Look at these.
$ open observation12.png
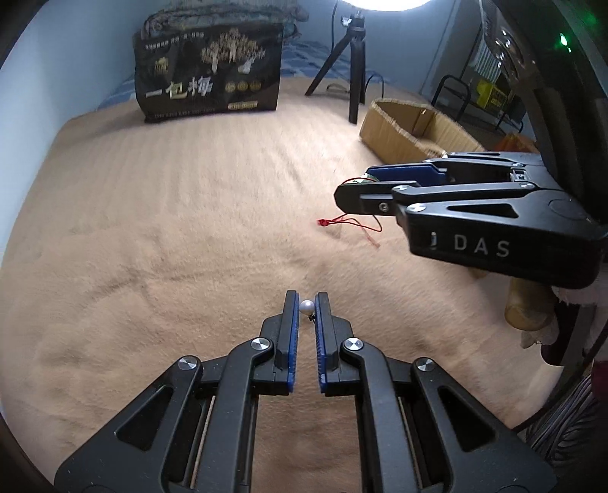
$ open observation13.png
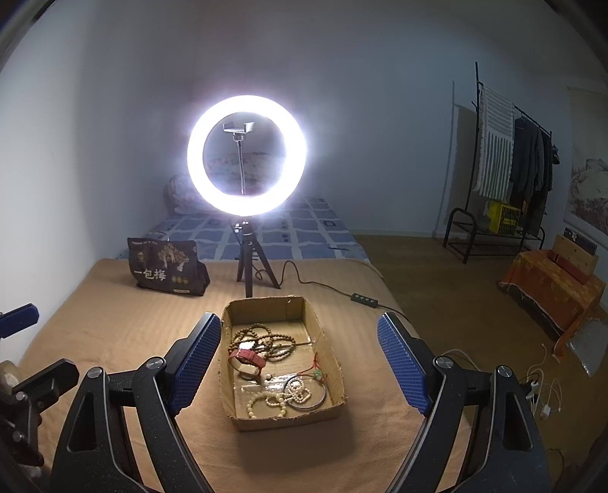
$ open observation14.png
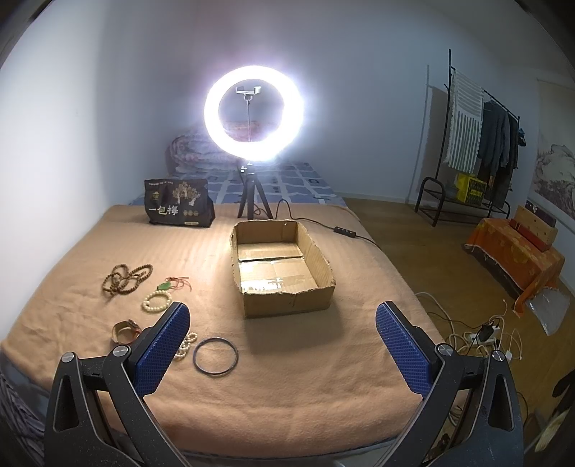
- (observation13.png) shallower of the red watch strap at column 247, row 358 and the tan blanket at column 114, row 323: The red watch strap
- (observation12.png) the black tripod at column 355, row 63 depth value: 30.0 cm
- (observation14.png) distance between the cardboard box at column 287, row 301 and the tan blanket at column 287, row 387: 14.0 cm
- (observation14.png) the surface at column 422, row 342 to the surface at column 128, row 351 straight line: 11.5 cm
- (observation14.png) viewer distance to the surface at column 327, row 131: 169.0 cm
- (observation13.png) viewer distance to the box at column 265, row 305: 47.0 cm
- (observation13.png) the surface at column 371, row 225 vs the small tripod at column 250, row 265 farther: The surface at column 371, row 225
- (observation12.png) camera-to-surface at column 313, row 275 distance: 17.9 cm
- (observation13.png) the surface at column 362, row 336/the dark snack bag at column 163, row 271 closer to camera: The surface at column 362, row 336
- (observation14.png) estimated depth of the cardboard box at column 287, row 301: 35.0 cm
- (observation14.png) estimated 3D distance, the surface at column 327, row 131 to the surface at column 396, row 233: 100.2 cm
